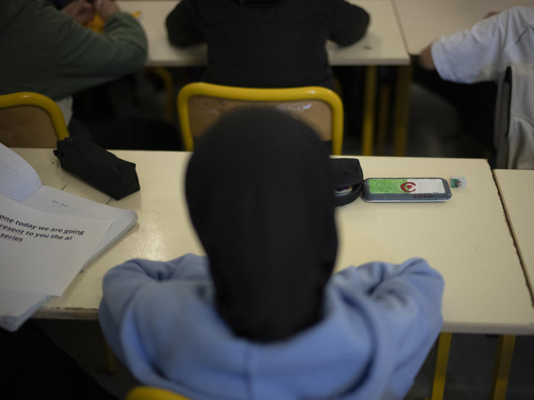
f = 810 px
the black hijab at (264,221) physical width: 18.7 centimetres
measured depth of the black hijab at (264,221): 107.9 centimetres
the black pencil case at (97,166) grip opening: 7.5 centimetres
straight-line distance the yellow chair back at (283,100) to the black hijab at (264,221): 78.7 centimetres
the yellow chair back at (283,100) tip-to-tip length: 38.1 centimetres
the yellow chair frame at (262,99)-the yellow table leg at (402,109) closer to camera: the yellow chair frame
